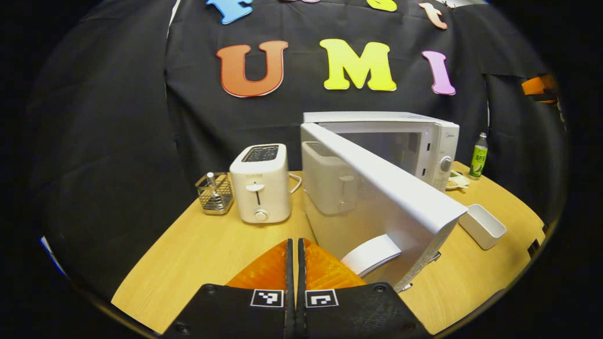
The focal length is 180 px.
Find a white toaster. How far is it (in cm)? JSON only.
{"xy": [258, 168], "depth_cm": 36.3}
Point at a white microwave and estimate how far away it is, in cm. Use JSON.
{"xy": [410, 138], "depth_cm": 44.2}
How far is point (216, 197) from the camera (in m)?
0.432
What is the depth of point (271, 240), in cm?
35.4
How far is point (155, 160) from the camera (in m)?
0.580
